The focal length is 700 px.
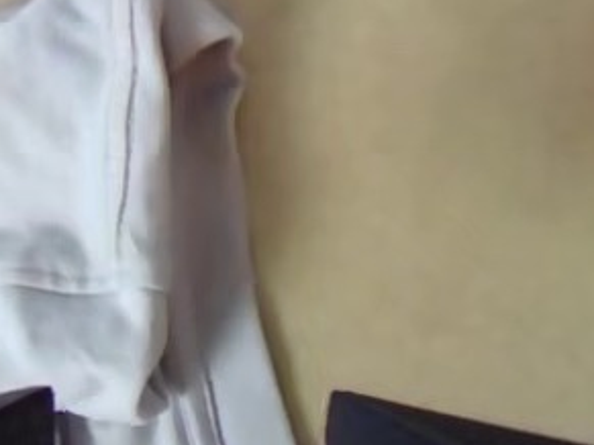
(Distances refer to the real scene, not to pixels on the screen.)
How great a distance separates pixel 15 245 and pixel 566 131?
6.45 inches

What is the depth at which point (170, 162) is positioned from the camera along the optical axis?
185mm

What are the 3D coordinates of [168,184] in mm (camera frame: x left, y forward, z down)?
(34, 184, -10)

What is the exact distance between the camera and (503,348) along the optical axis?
18.4 centimetres

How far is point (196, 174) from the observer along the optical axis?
19.9cm

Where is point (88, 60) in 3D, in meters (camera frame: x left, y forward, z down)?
(0.058, 0.188, -0.046)

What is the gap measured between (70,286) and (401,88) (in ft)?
0.361

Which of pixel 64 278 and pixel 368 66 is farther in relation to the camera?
pixel 368 66

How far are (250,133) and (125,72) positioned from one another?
0.041 metres

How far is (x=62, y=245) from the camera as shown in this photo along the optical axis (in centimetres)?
18.6

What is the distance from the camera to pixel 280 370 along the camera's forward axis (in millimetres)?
186

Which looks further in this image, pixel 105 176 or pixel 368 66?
pixel 368 66

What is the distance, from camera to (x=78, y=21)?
18.9cm

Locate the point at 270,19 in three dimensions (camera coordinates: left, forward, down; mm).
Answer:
(7, 211, -63)

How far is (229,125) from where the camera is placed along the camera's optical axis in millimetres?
203

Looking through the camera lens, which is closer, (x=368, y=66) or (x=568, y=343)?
(x=568, y=343)

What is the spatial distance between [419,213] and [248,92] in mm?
61

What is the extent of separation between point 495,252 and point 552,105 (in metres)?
0.049

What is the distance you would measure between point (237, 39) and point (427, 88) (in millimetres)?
58

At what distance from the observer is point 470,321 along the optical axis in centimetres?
18.6

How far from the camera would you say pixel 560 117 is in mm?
199
